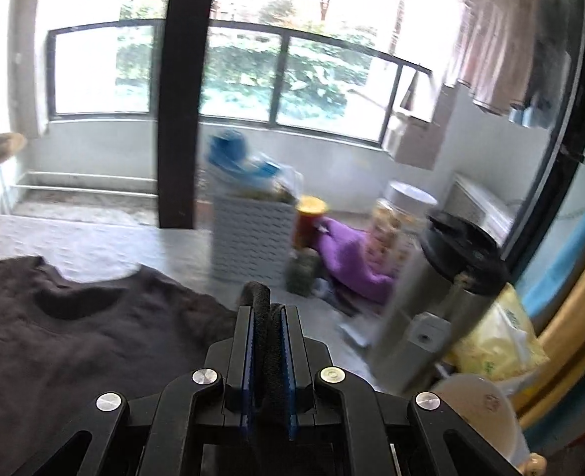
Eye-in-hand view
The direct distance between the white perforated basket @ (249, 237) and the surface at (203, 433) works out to twenty-eight centimetres.
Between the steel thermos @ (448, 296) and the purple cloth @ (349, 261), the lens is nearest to the steel thermos.
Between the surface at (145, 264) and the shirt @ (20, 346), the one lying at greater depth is the surface at (145, 264).
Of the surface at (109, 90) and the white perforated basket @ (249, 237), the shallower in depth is the white perforated basket @ (249, 237).
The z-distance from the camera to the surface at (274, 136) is one hundred seventy-five centimetres.
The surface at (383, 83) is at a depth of one hundred seventy-eight centimetres.
